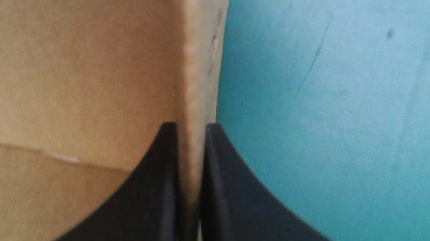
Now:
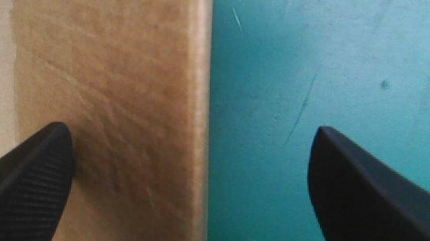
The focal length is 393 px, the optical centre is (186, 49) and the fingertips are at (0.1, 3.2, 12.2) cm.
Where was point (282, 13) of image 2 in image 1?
out of view
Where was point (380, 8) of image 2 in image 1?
out of view
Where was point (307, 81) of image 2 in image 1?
[321, 30]
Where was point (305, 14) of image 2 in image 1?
out of view
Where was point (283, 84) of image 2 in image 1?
[300, 33]
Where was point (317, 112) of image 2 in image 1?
[329, 60]
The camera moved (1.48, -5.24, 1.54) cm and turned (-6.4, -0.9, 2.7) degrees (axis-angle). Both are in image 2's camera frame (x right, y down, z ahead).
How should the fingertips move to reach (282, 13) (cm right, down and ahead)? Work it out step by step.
In image 1: out of view, so can't triangulate
Depth by eye ≈ 18.3 cm
Right of the camera = (x - centre x) × depth / focal length = (282 - 186) × 18.3 / 393 = 4.5 cm
Down from the camera = (y - centre y) × depth / focal length = (13 - 49) × 18.3 / 393 = -1.7 cm
From the fingertips = (right, down, depth) - fingertips = (4.5, -1.7, 18.3) - (0.1, 3.2, 12.2) = (4.4, -4.9, 6.1) cm
Between the fingers? no
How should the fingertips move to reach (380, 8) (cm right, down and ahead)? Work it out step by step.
In image 1: out of view, so can't triangulate
Depth by eye ≈ 17.8 cm
Right of the camera = (x - centre x) × depth / focal length = (380 - 186) × 17.8 / 393 = 8.8 cm
Down from the camera = (y - centre y) × depth / focal length = (8 - 49) × 17.8 / 393 = -1.9 cm
From the fingertips = (right, down, depth) - fingertips = (8.8, -1.9, 17.8) - (0.1, 3.2, 12.2) = (8.7, -5.1, 5.6) cm
Between the fingers? no
